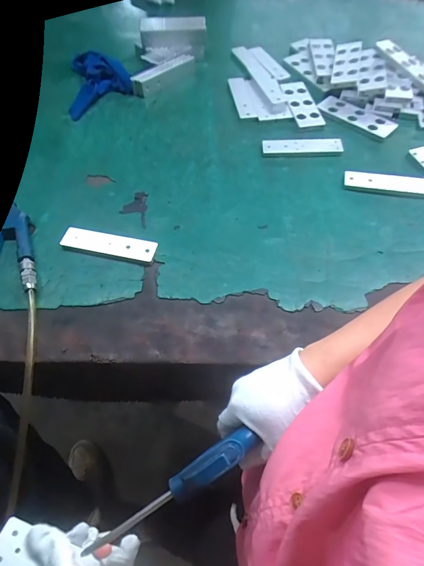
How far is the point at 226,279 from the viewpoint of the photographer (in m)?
0.53

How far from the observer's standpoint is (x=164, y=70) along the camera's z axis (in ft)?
2.48

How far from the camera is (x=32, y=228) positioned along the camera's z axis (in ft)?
1.92

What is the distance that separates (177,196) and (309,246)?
247 mm

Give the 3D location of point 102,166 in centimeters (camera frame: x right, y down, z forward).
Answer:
(-20.8, -22.1, 65.5)

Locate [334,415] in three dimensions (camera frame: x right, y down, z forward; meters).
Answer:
(0.092, 0.099, 0.258)

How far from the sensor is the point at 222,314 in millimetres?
493

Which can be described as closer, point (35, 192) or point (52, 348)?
point (52, 348)

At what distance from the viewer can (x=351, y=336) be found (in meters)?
0.32

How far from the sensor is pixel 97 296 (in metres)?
0.51

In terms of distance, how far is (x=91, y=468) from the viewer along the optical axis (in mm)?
999

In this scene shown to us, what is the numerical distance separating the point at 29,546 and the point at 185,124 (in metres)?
0.72

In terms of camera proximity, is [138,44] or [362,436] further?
[138,44]

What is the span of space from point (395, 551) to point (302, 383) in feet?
0.55

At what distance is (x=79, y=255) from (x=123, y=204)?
0.396ft

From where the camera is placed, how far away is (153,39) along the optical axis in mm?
791

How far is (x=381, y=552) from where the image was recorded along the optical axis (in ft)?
0.44

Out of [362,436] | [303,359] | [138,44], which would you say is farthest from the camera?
[138,44]

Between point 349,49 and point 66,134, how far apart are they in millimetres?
631

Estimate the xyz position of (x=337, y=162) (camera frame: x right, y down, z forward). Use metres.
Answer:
(0.238, -0.229, 0.652)

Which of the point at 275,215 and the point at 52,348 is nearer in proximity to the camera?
the point at 52,348

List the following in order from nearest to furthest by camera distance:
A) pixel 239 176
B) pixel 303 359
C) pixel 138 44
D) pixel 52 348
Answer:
pixel 303 359, pixel 52 348, pixel 239 176, pixel 138 44

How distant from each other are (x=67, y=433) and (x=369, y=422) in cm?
105.0
